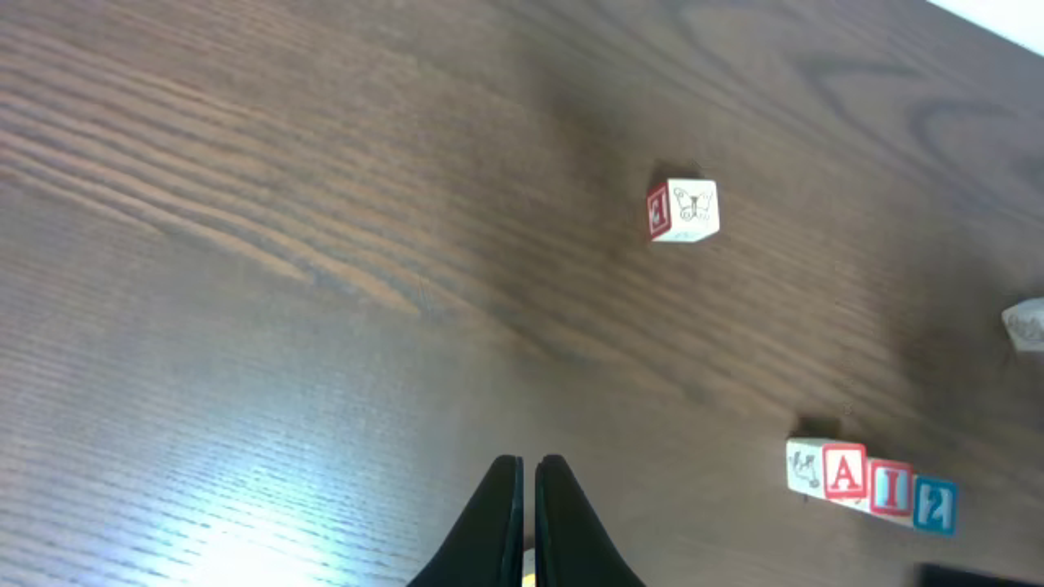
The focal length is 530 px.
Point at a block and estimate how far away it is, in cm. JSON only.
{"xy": [682, 198], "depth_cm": 30.0}
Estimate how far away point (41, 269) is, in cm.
25.3
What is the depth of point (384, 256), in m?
0.290
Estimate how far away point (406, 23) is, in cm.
31.3
